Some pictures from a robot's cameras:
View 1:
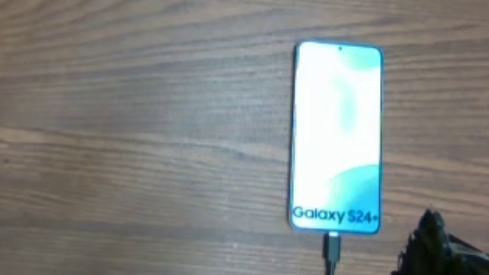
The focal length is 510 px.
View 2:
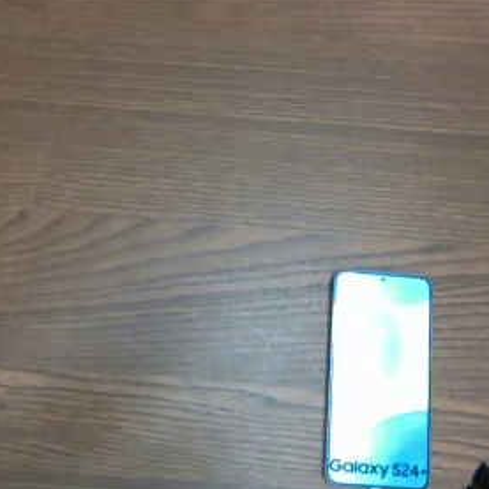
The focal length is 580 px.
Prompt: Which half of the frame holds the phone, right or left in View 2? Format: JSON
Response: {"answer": "right"}

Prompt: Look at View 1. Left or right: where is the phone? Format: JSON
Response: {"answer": "right"}

